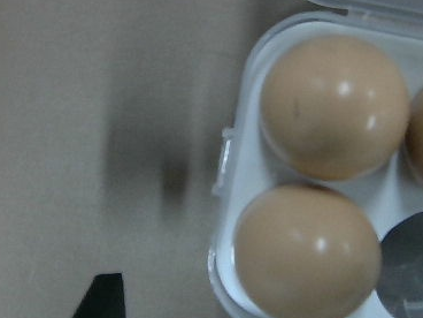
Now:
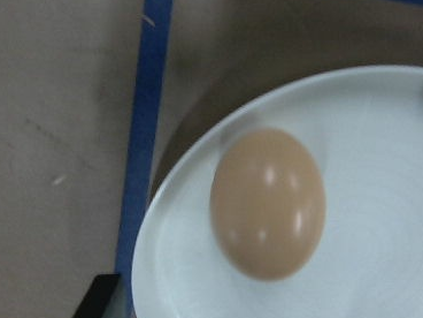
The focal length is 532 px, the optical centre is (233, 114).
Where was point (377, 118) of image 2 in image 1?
out of view
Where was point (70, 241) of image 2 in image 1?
out of view
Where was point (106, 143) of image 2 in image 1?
out of view
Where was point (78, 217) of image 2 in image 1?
out of view
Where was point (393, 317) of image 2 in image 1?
out of view
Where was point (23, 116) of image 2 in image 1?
out of view
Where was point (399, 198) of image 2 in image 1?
out of view
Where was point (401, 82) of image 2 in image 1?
out of view
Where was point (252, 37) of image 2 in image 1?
out of view
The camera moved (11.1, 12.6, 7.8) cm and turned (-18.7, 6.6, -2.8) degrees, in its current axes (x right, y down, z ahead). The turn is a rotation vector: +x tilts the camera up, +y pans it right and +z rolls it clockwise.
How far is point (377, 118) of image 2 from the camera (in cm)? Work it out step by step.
Match in image 1: out of view, so can't triangulate
Depth ≈ 21.2 cm
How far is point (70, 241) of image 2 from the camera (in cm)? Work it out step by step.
Match in image 1: out of view, so can't triangulate
Depth ≈ 23.2 cm
